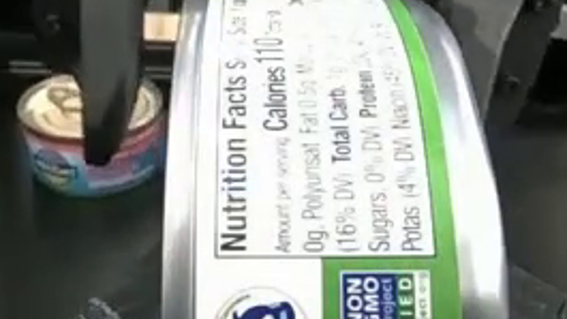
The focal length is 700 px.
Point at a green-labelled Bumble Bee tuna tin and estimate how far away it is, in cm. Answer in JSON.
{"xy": [334, 305], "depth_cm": 6.1}
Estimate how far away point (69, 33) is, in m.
0.181
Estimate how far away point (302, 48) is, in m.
0.079
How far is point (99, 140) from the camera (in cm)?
12.8
